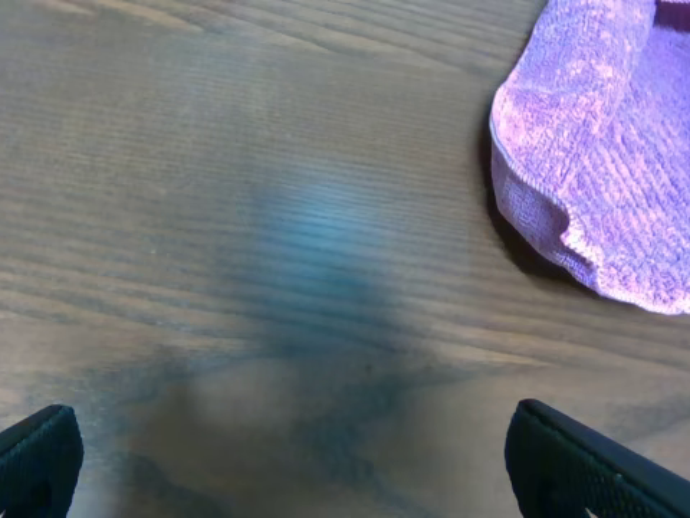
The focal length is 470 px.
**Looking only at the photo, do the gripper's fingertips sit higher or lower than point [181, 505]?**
In the photo, the gripper's fingertips appear higher than point [181, 505].

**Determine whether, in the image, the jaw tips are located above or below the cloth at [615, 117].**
In the image, the jaw tips are below the cloth at [615, 117].

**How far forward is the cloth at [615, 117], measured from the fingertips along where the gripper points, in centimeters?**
Still 21.9 cm.

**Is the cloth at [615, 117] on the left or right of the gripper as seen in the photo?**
The answer is right.

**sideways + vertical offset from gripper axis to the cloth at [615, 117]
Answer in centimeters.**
Move 20.0 cm right and 2.7 cm up.

